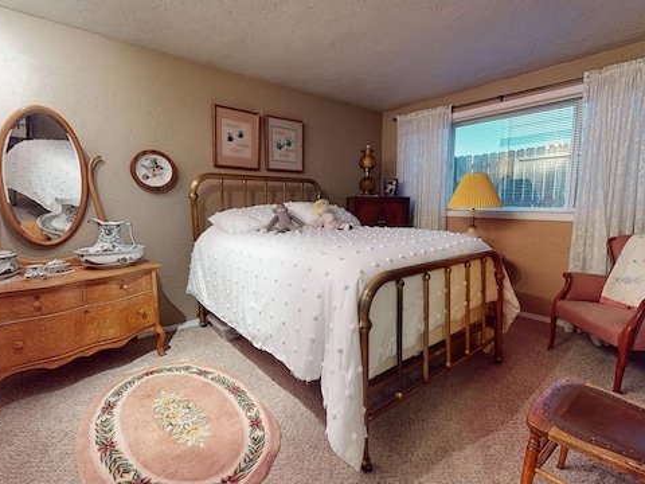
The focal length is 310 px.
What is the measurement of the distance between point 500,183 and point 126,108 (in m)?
3.56

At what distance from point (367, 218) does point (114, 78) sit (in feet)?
8.50

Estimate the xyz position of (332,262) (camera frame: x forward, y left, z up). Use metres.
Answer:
(1.48, -0.06, -0.10)

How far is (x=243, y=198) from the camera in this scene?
3.25 metres

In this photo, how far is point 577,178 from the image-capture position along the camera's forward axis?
2.62m

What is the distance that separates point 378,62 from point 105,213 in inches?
102

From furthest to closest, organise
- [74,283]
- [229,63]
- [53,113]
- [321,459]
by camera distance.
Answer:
[229,63], [53,113], [74,283], [321,459]

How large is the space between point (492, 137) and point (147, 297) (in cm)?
358

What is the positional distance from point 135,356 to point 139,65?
229cm

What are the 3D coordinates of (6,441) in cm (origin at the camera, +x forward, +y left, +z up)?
(163, 151, -96)

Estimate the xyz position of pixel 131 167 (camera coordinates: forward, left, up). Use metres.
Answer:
(2.65, 1.53, 0.60)

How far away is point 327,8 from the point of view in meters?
1.98

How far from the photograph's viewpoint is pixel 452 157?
11.7 feet

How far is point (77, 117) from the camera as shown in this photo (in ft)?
8.00

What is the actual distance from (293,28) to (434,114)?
1.98 metres

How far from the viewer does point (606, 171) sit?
94.5 inches

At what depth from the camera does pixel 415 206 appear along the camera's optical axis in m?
3.79

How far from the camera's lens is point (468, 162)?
3.49m

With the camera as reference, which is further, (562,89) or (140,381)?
(562,89)

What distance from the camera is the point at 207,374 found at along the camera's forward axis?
2.16 m

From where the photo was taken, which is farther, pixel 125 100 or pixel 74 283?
pixel 125 100

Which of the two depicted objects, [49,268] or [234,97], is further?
[234,97]

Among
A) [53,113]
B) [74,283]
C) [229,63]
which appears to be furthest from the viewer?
[229,63]
